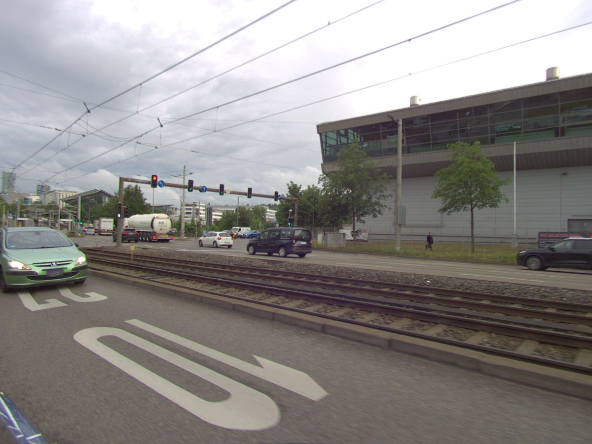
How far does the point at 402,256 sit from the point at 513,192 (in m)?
19.5

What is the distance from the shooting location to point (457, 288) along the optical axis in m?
9.98

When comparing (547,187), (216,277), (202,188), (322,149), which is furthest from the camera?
(322,149)

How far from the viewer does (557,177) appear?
38296 millimetres

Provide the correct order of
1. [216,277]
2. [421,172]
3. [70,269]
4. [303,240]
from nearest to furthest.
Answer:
[70,269] → [216,277] → [303,240] → [421,172]

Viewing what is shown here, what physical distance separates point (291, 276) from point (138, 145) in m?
10.4

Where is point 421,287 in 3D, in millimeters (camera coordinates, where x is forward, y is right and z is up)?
(9936, 3368, -1708)

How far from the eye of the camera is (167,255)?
72.4 feet

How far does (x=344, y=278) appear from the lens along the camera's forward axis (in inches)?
488

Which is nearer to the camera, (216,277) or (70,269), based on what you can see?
(70,269)

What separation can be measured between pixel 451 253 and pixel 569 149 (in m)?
16.6

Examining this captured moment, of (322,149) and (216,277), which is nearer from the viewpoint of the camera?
(216,277)

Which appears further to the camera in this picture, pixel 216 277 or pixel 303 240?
pixel 303 240

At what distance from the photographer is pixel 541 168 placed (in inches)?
1542

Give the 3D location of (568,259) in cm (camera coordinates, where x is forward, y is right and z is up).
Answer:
(1731, 1276, -170)

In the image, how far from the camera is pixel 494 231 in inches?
1643

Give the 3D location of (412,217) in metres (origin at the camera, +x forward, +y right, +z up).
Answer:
(47.49, 15.02, 0.58)

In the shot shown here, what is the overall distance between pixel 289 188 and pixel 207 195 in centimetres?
2394

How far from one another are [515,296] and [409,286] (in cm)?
251

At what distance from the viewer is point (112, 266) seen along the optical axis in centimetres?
1659

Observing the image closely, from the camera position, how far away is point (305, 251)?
68.6 ft

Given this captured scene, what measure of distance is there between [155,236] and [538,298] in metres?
39.9

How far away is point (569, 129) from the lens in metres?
34.4
